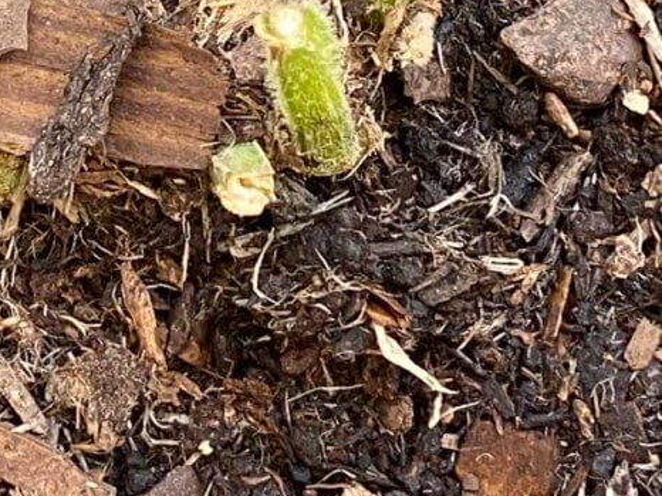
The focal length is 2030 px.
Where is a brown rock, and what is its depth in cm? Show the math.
Pixel: (577, 43)
Endpoints: (500, 37), (641, 47)
Size in pixels = sqrt((641 - 500)^2 + (47 - 37)^2) = 141 px
Physical size: about 2.0 cm
Distance from the camera = focal length * physical size / size in pixels = 2030 * 2.0 / 141 = 28.8 cm
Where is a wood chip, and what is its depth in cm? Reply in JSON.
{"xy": [142, 85], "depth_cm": 27.2}
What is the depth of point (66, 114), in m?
0.266
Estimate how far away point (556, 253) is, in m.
0.276
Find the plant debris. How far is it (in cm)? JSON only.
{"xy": [41, 471], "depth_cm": 27.0}
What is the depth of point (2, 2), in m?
0.271
